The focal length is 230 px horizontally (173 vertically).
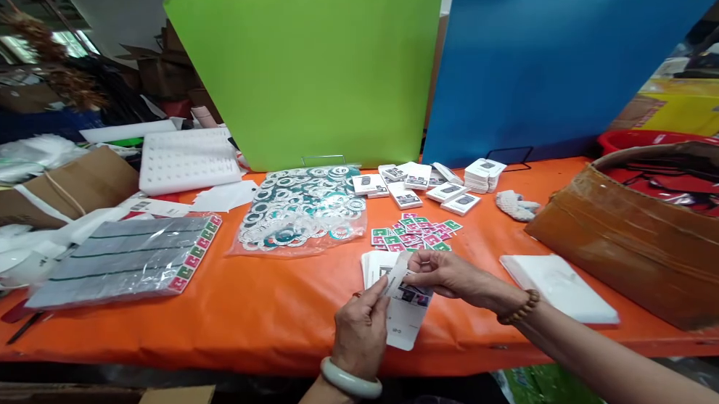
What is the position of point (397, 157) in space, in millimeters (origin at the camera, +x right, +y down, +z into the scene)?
(127, -202, 773)

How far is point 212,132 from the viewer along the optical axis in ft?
2.828

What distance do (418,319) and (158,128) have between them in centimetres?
116.3

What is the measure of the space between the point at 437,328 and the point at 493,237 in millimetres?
286

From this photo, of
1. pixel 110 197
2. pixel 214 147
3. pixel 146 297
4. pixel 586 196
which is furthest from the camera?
pixel 214 147

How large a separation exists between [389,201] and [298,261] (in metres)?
0.317

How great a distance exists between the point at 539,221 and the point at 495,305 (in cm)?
36.2

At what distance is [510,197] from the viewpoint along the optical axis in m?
0.616

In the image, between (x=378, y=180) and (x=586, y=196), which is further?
(x=378, y=180)

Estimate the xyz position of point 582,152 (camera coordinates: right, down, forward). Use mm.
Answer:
(814, -242, 862)

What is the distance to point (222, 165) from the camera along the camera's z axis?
2.580ft

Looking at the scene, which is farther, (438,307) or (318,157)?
(318,157)

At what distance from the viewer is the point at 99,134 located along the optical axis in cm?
78.5

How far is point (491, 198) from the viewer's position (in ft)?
2.209

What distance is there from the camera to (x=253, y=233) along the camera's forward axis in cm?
58.3

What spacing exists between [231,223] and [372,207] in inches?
15.50

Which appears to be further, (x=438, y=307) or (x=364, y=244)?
(x=364, y=244)

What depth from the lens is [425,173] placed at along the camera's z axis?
0.705 metres

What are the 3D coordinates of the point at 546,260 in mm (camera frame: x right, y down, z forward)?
(345, 142, 459)

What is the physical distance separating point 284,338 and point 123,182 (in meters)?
0.824

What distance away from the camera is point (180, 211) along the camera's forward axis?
0.685 meters

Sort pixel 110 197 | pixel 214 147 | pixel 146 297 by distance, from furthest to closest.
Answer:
pixel 214 147 → pixel 110 197 → pixel 146 297

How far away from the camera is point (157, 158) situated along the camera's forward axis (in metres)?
0.758
